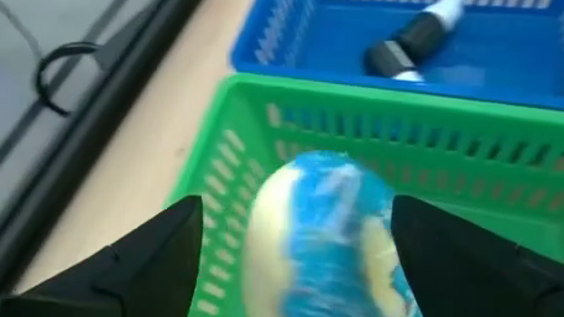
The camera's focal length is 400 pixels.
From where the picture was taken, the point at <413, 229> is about 10 cm away.
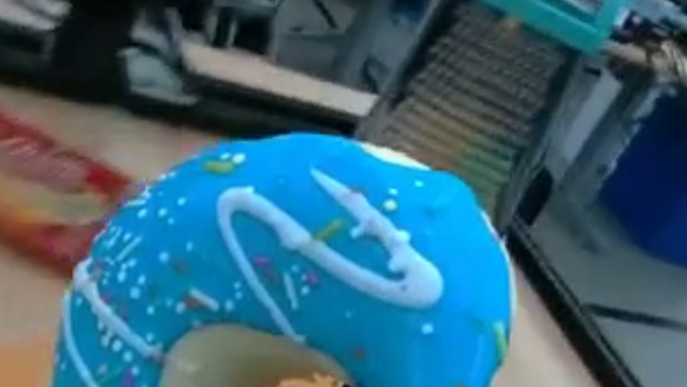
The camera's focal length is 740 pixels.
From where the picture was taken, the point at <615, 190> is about 337 cm away.
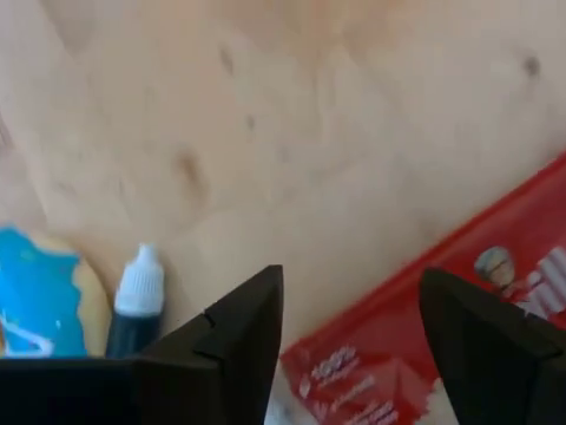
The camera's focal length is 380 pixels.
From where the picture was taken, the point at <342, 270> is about 14 cm away.
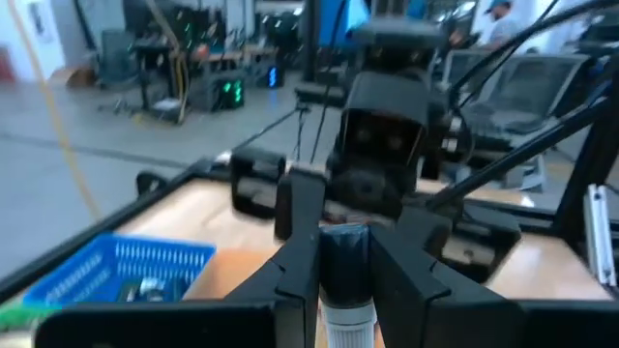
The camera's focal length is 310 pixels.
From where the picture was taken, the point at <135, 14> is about 384 cm away.
